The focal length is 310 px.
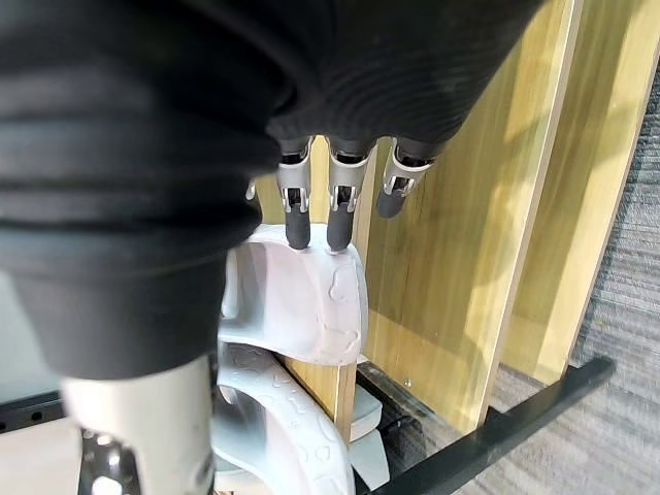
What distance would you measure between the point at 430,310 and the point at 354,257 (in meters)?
0.209

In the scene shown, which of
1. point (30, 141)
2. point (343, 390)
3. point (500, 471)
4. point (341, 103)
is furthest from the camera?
point (500, 471)

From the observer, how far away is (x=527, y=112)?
0.777 ft

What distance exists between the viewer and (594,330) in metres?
0.454

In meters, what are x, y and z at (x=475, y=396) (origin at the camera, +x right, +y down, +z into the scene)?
(0.155, 0.138, 0.310)

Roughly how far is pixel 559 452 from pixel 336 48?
710mm

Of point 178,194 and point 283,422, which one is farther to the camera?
point 283,422

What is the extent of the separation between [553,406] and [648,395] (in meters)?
0.200

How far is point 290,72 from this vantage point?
0.049 meters

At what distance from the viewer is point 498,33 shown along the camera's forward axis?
53 millimetres

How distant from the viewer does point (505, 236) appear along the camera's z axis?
10.42 inches

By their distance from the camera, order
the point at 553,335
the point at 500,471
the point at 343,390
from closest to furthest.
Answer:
1. the point at 343,390
2. the point at 553,335
3. the point at 500,471

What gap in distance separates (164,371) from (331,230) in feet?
0.370

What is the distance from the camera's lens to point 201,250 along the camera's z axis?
0.047m

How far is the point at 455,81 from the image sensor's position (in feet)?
0.201

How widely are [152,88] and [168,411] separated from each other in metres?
0.047

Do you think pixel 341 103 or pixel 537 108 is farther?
pixel 537 108

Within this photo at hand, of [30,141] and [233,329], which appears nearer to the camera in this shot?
[30,141]

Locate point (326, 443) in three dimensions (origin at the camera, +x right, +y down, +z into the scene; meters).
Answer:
(0.004, 0.115, 0.193)

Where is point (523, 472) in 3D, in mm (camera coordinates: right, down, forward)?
(378, 400, 574)

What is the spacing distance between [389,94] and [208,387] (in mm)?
66

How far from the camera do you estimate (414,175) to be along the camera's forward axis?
124mm

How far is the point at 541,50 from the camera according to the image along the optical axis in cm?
22.2
